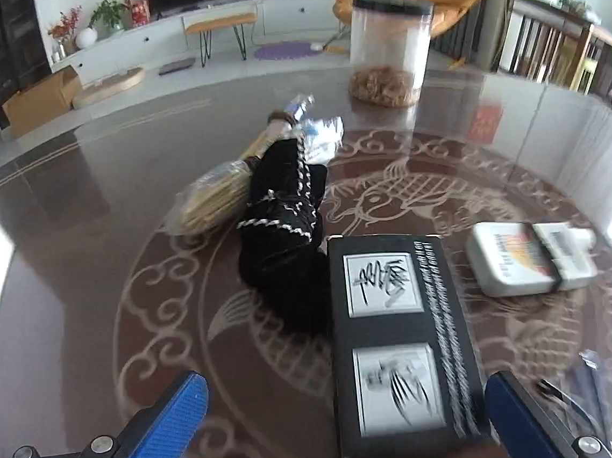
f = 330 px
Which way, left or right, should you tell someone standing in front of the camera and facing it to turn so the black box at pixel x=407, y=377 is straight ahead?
left
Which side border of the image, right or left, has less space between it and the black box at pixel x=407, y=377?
right
